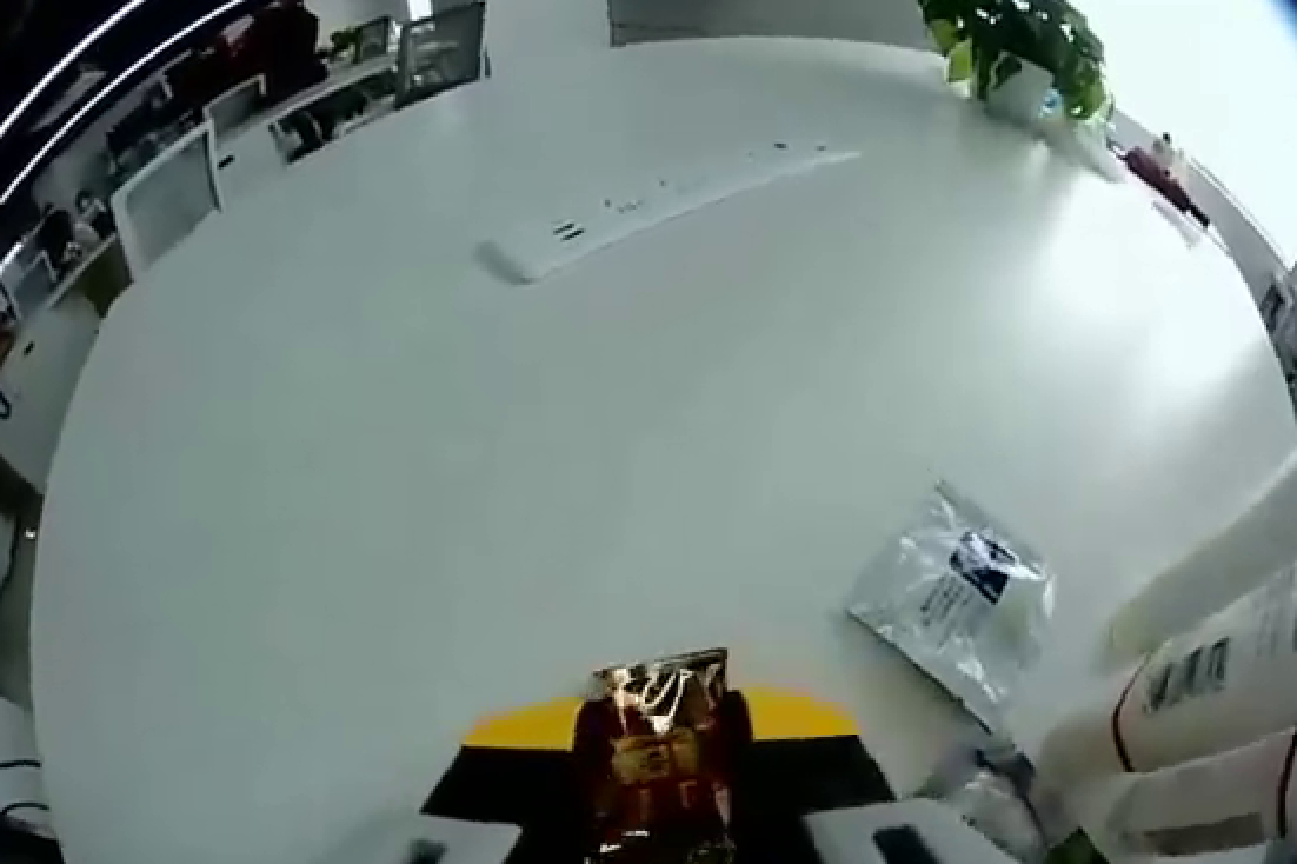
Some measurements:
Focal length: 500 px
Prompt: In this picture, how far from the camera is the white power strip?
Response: 237 millimetres

